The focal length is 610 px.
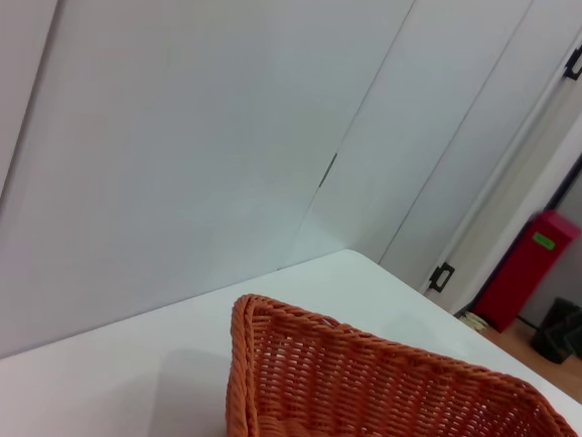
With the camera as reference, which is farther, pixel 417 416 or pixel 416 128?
pixel 416 128

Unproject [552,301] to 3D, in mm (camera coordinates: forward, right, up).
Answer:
(2719, 1144, -365)

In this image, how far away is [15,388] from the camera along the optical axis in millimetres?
436

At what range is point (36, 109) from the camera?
34.5cm

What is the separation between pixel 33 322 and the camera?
0.455 meters

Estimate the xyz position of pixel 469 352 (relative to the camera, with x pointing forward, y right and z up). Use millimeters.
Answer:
(822, 238, -180)

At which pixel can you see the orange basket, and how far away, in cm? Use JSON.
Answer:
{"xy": [372, 398], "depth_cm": 53.5}

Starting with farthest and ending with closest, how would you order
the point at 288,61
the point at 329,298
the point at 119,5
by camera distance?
the point at 329,298
the point at 288,61
the point at 119,5

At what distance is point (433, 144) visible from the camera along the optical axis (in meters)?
0.960

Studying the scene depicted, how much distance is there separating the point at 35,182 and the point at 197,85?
13.3 centimetres

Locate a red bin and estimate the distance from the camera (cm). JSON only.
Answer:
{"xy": [523, 272], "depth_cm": 258.1}

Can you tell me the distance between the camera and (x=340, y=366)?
1.729 feet

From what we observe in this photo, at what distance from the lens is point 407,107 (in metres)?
0.789

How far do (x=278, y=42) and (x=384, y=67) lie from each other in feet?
0.698

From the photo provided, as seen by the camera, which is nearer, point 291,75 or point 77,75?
point 77,75

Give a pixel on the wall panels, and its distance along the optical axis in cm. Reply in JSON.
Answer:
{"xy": [221, 136], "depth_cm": 50.0}

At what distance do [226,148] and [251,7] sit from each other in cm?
12.2

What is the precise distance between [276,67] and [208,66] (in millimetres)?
83

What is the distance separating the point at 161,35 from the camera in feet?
1.274

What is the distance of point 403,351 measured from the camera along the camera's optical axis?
53.2cm
